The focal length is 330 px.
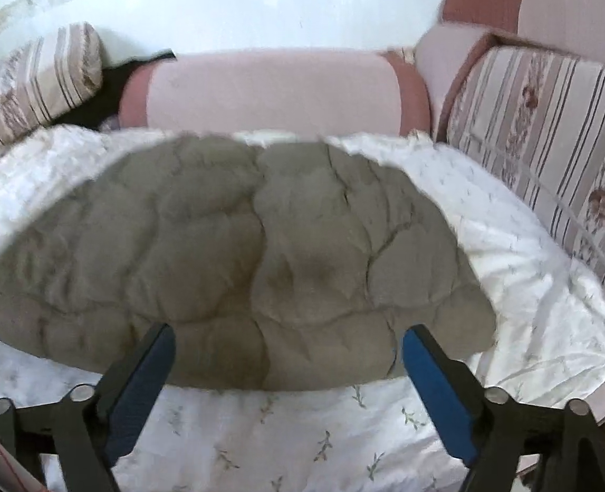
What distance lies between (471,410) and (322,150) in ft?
1.230

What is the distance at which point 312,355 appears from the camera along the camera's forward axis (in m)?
0.233

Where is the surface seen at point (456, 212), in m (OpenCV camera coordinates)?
(0.264, -0.056, 0.511)

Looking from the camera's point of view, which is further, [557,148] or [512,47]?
[512,47]

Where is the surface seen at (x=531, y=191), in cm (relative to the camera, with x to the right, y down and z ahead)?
(43.6, -10.0, 49.8)

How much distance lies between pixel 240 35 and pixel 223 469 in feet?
3.433

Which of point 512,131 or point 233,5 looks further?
point 233,5

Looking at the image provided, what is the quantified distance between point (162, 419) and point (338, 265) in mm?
200

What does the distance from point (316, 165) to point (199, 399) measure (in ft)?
0.917

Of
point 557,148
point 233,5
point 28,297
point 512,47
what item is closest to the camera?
point 28,297

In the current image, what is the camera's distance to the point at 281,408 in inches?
9.73

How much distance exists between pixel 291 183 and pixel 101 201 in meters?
0.214

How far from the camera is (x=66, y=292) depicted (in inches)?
8.95

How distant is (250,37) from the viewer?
0.845 m

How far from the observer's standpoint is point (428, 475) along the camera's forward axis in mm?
198

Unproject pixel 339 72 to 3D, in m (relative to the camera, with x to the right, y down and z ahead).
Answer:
(0.095, -0.428, 0.722)

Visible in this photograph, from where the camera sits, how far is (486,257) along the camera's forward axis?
414 millimetres

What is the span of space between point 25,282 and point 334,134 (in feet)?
2.276

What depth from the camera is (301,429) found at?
23.3 centimetres

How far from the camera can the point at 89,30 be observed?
2.070 ft

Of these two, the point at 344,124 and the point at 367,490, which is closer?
the point at 367,490

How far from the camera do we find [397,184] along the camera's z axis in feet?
1.330

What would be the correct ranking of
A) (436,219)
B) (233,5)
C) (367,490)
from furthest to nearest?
(233,5) > (436,219) > (367,490)
